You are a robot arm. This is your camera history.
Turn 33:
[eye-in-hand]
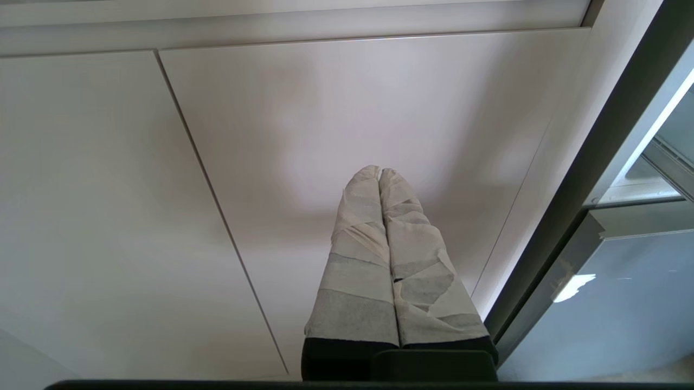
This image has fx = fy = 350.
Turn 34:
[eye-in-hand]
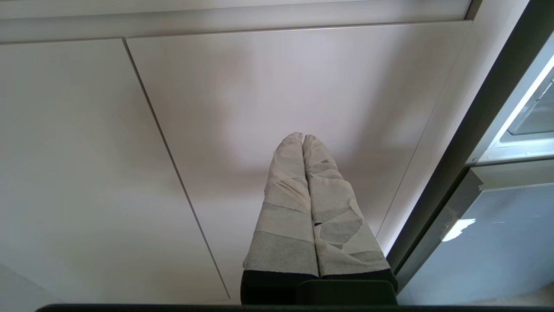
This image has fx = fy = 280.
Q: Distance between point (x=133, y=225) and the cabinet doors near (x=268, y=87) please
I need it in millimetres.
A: 476 mm.
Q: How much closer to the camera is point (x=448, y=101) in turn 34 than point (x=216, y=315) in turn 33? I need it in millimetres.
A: 321 mm.
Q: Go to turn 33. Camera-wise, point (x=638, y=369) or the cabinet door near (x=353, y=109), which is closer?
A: The cabinet door near (x=353, y=109).
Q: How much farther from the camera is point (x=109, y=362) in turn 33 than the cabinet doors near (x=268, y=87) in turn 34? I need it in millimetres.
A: 543 mm.
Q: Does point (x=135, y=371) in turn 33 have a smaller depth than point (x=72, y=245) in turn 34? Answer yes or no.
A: No.
